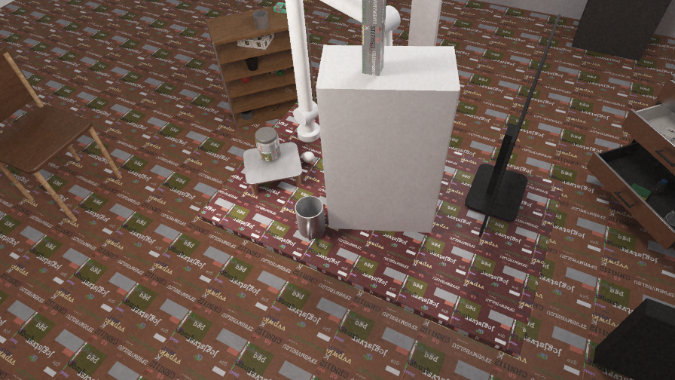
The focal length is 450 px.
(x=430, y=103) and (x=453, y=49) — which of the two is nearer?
(x=430, y=103)

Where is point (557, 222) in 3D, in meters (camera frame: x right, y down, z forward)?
(1.244, 0.181, 2.577)

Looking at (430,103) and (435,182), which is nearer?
(430,103)

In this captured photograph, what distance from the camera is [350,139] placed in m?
1.179

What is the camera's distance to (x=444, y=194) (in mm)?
1565

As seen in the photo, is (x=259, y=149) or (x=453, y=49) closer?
(x=453, y=49)

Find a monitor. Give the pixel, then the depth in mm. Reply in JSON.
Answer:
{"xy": [511, 179], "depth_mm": 1583}

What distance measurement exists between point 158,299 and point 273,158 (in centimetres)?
124.6

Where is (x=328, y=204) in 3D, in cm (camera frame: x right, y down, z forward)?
(-2.7, 4.5, 139.7)

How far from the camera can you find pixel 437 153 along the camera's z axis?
1192 mm

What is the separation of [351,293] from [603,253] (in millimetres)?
1369

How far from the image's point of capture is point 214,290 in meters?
2.385

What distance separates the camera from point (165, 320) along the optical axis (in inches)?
90.06

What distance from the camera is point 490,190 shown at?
5.024 ft

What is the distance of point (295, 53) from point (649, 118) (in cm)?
205.7

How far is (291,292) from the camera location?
235.9cm

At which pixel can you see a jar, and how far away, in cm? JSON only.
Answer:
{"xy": [267, 144], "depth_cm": 154.3}

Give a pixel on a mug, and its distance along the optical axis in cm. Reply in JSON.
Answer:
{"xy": [310, 224], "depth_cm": 140.8}

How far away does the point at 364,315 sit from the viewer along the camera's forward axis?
2262mm

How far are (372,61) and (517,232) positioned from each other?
766mm
